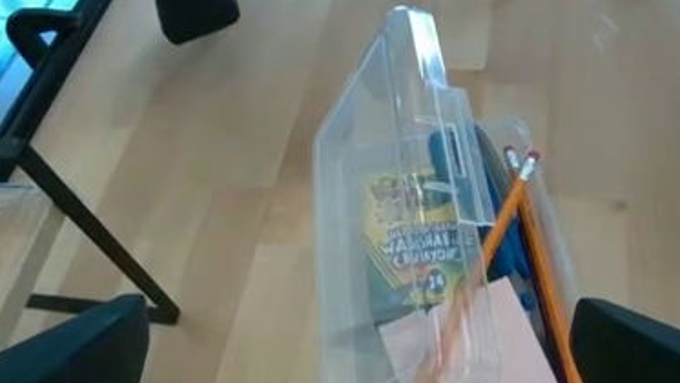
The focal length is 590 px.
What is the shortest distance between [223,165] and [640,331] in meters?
0.40

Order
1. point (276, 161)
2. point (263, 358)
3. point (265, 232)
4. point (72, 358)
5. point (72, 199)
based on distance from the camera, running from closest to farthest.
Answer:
point (72, 358)
point (72, 199)
point (263, 358)
point (265, 232)
point (276, 161)

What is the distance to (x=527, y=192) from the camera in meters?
0.40

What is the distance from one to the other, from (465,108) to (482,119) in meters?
0.20

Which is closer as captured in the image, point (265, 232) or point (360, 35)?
point (265, 232)

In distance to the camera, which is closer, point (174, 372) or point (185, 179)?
point (174, 372)

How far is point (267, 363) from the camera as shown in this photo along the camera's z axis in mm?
358

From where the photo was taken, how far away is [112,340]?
9.1cm

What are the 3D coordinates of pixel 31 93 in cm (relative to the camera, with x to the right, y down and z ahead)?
(-28.1, -8.9, 52.6)

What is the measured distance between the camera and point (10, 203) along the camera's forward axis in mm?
270

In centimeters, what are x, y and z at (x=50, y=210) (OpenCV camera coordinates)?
(-13.4, 0.9, 26.5)

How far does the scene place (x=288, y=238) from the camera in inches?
16.19

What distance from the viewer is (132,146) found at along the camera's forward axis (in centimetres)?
48.9

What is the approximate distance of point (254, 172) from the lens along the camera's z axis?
0.45 meters

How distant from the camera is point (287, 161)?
17.81 inches

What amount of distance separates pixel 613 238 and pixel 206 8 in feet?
1.10

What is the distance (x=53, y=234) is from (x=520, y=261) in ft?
0.85

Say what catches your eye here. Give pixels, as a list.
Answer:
- printed packet (418, 243)
